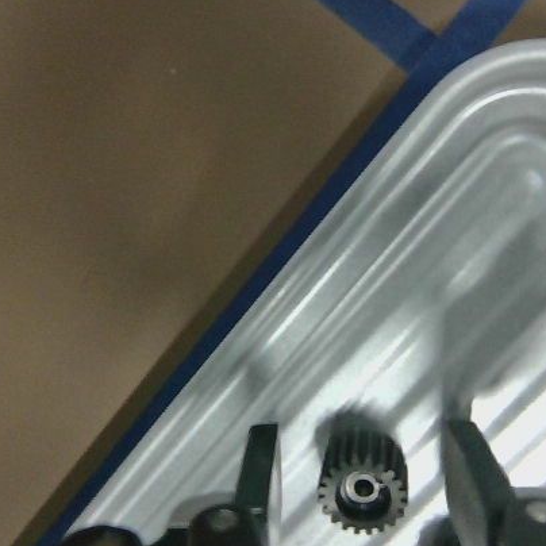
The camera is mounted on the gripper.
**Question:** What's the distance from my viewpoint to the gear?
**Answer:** From the lens, the gear is about 5.8 in away.

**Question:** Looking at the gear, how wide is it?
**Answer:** The gear is approximately 0.8 in in width.

